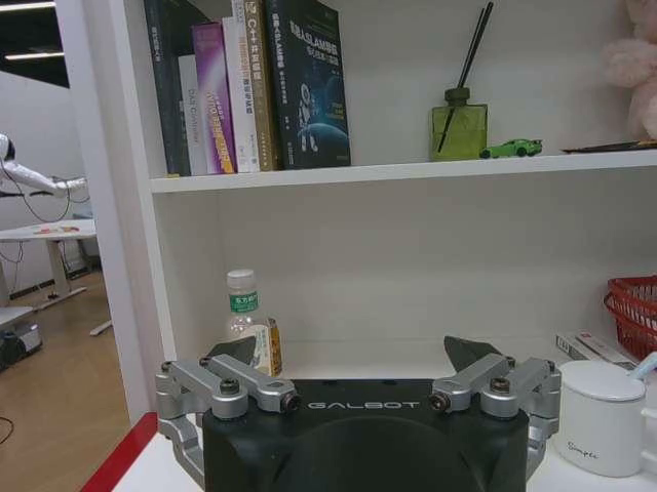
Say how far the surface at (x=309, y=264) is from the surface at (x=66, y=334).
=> about 277 cm
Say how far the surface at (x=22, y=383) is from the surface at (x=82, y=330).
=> about 70 cm
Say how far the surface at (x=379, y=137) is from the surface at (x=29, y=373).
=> about 253 cm
